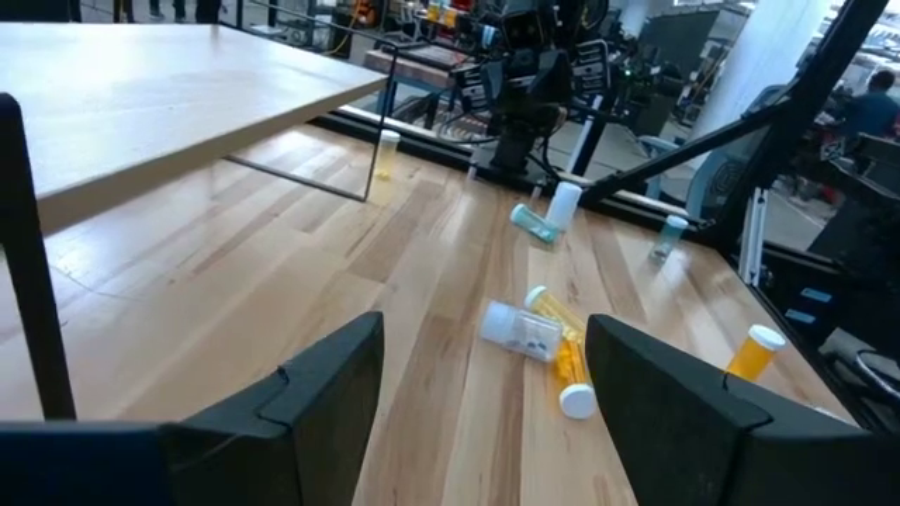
Lining the jaws up with the yellow bottle at pixel [570, 366] requires a translation of 8.1 cm to the right and 14.7 cm down.
Along where the gripper points, the separation between its tips and the yellow bottle at pixel [570, 366] is 21.0 cm.
